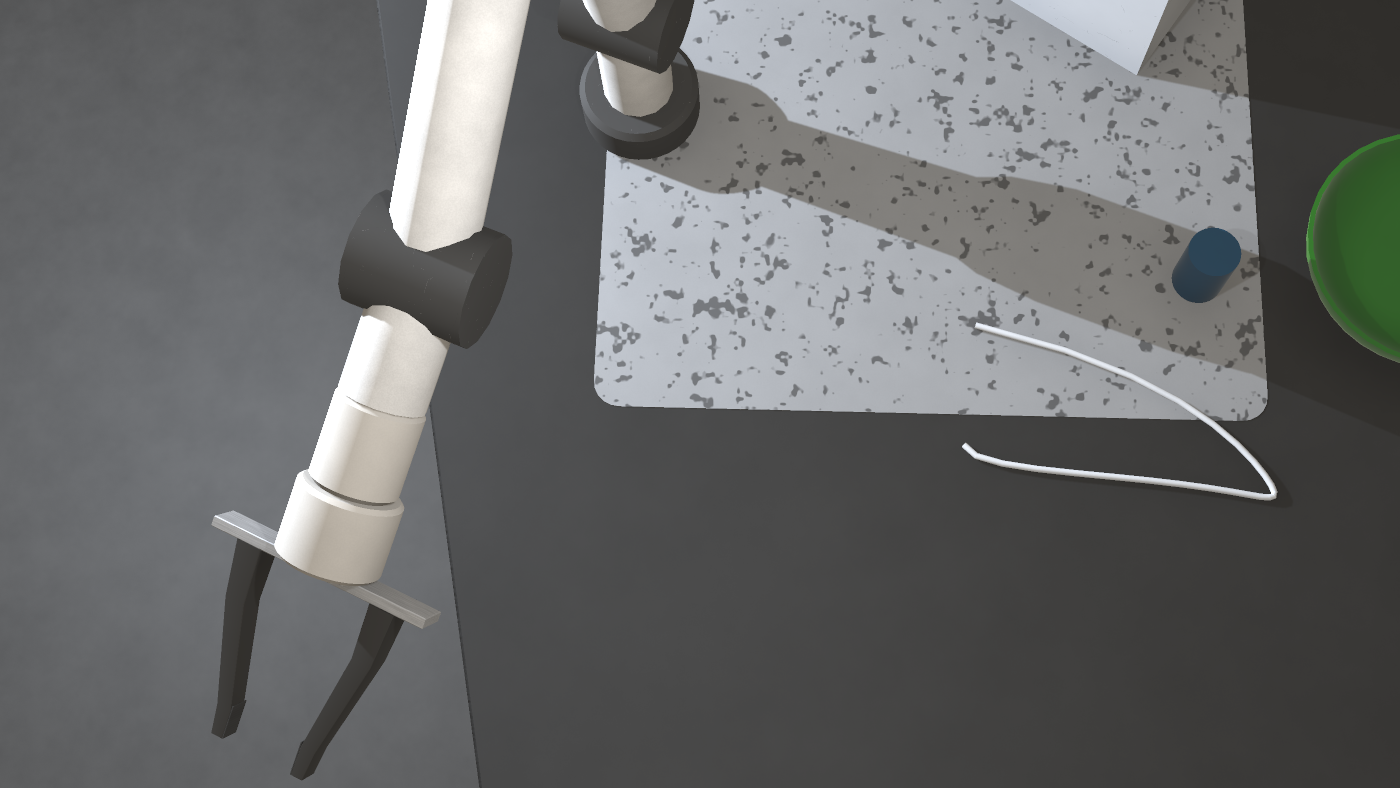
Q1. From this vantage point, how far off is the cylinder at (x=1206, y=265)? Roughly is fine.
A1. 110 centimeters

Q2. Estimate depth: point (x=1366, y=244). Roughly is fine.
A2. 114 centimeters

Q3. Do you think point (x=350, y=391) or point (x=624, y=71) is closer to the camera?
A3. Point (x=350, y=391)

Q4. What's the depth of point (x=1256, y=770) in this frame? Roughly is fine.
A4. 105 centimeters

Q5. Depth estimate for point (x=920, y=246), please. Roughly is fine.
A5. 116 centimeters

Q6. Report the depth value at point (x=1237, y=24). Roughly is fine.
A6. 120 centimeters

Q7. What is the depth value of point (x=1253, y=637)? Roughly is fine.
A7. 107 centimeters

